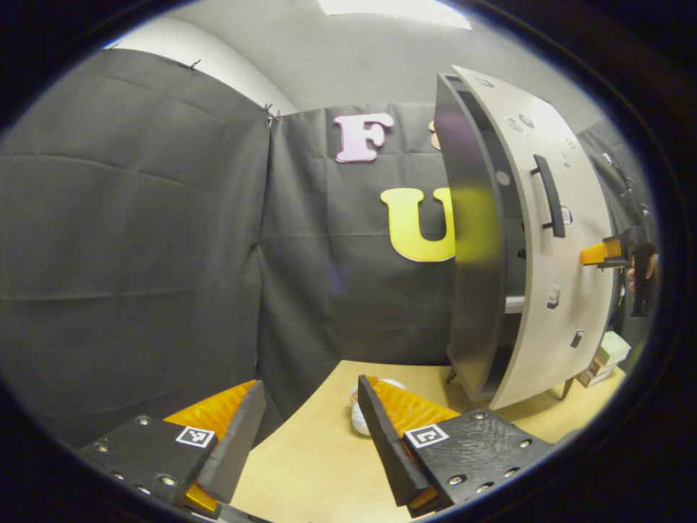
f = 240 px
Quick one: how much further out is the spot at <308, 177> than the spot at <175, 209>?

42.0 cm

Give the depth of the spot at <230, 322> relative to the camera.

72.8 cm

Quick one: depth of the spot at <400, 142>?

93.9 cm

